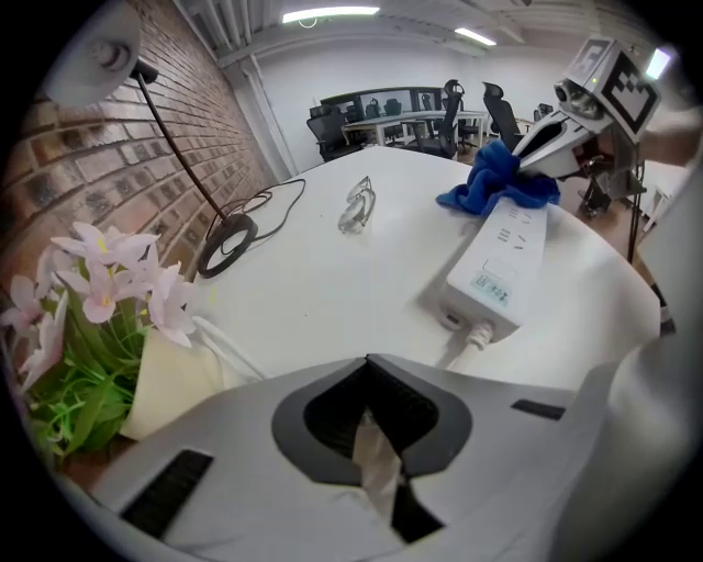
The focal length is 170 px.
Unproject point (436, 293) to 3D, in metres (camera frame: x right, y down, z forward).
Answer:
(0.058, 0.016, 0.129)

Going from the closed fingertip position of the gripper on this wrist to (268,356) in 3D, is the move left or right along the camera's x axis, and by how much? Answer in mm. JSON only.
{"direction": "left", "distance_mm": 92}

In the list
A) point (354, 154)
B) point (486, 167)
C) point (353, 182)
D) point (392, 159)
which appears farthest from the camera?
point (354, 154)

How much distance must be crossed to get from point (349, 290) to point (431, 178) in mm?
254

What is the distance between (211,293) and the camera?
0.198 meters

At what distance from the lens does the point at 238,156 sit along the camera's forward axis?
89.0cm

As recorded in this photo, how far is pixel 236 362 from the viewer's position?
123 millimetres

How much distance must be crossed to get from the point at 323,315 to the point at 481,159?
0.248 m

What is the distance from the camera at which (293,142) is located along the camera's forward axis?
2.462 metres

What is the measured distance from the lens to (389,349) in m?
0.110

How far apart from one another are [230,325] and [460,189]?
1.084ft

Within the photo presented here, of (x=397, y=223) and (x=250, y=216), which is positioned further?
(x=250, y=216)

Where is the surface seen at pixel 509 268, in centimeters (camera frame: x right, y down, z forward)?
(9.6, -0.4, 9.0)

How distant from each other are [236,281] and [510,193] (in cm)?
36.1

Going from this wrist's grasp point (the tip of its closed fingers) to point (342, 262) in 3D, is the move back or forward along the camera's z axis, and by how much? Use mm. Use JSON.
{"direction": "forward", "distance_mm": 64}

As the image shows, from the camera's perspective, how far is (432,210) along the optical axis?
0.654 feet

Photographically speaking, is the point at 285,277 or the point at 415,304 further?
the point at 285,277

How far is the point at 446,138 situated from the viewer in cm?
127.7

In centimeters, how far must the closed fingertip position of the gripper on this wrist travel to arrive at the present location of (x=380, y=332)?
1.5

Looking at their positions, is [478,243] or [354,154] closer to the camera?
[478,243]

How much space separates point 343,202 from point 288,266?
0.145m

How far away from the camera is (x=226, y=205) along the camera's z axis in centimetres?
51.2

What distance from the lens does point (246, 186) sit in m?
0.845

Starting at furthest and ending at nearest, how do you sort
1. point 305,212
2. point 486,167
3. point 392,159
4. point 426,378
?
point 392,159, point 305,212, point 486,167, point 426,378

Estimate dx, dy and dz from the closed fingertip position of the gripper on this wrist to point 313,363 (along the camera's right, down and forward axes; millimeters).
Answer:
(-47, 15, 4)

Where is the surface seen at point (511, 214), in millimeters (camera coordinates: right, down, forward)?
(137, -56, 120)

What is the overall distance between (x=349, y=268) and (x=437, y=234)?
4.01 inches
